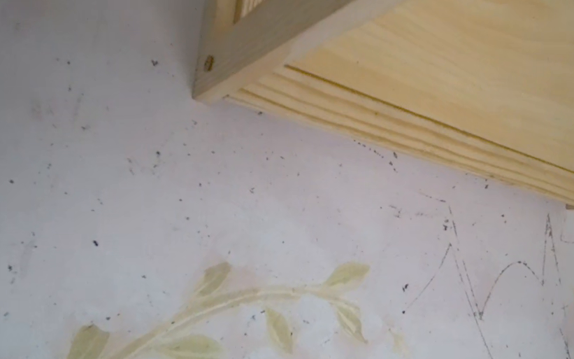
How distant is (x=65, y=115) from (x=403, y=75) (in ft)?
0.521

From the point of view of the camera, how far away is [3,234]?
18.1 cm

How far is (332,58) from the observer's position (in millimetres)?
227

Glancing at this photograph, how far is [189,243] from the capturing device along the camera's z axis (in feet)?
0.695

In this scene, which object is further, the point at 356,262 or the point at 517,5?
the point at 517,5

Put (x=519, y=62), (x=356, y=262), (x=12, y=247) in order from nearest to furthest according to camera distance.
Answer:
(x=12, y=247) → (x=356, y=262) → (x=519, y=62)

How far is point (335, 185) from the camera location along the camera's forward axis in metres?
0.249

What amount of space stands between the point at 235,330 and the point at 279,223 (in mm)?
52

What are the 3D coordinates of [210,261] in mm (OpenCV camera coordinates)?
(-33, 35, 216)

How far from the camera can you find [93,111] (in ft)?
0.650

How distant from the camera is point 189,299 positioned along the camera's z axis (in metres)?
0.211

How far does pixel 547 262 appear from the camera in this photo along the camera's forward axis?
335 millimetres

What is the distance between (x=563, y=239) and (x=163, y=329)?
0.304 m

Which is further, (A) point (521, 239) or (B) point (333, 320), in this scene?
(A) point (521, 239)

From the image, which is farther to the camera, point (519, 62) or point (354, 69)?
point (519, 62)

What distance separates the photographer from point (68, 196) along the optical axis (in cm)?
19.2

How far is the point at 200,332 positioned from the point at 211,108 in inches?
3.71

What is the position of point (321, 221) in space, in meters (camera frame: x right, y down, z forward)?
(0.019, 0.021, 0.244)

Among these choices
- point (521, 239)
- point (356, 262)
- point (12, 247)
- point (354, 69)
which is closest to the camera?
point (12, 247)

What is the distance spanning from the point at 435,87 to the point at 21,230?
0.675 ft

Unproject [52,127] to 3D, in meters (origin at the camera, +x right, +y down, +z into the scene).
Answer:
(-0.088, -0.017, 0.191)

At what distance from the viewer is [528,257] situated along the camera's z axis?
32.5cm

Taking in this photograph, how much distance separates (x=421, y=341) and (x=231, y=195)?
0.478 feet
